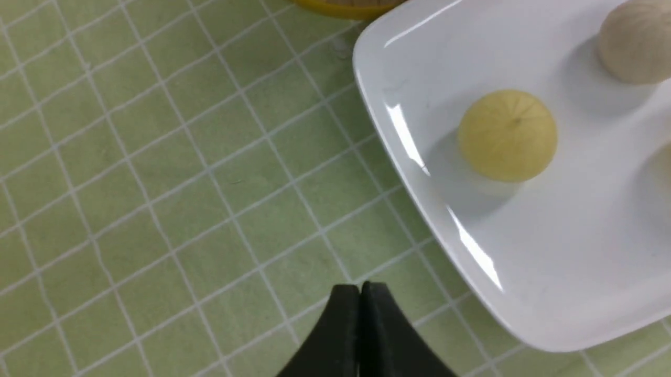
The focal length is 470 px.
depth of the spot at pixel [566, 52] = 0.31 m
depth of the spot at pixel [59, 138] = 0.36 m
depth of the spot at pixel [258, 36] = 0.35 m
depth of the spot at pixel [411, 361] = 0.08 m
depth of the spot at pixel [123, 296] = 0.33 m
